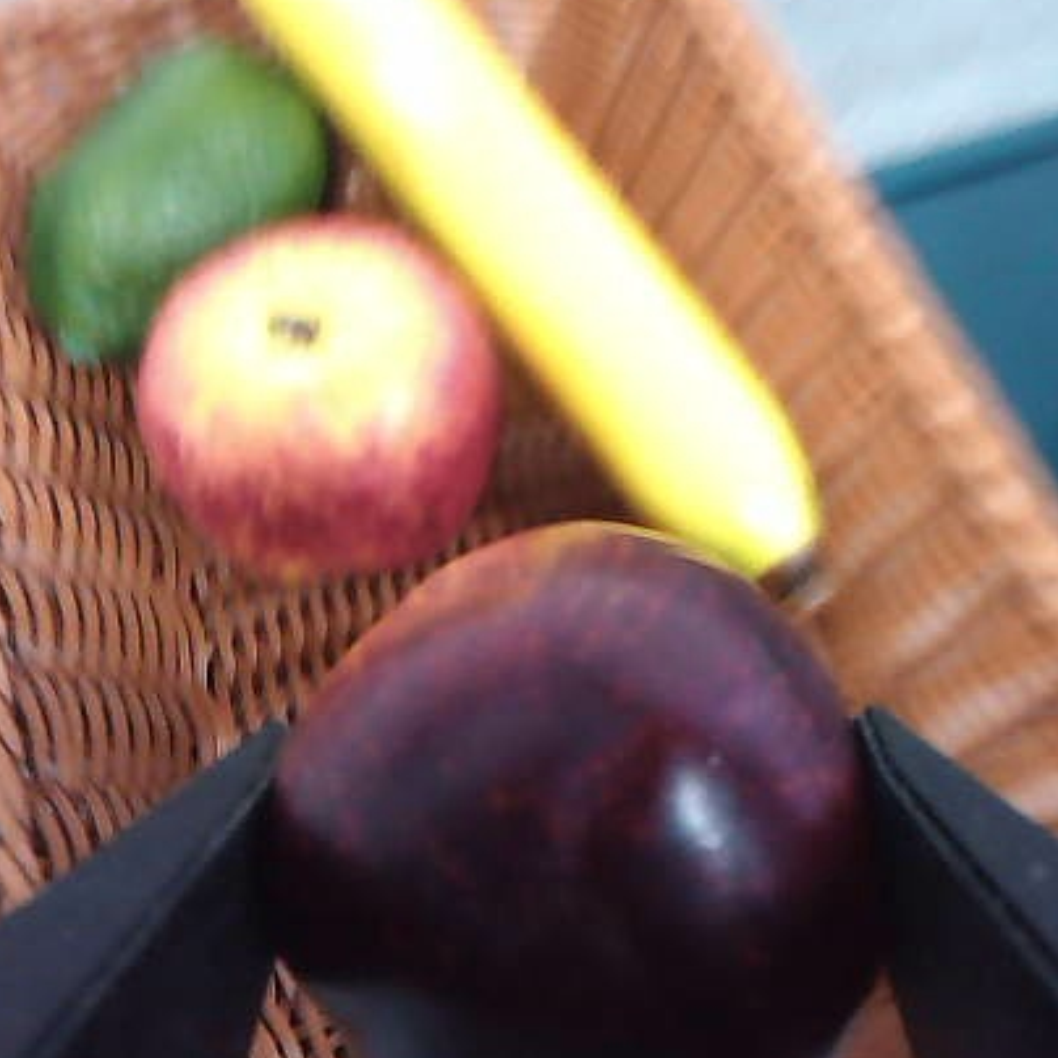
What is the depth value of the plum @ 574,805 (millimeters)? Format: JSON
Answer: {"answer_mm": 87}
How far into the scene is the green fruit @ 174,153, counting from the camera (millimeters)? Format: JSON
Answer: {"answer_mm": 254}
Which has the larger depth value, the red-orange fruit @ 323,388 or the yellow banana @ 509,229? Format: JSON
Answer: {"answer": "yellow banana"}
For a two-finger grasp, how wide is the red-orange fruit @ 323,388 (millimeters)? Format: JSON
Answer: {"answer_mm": 67}
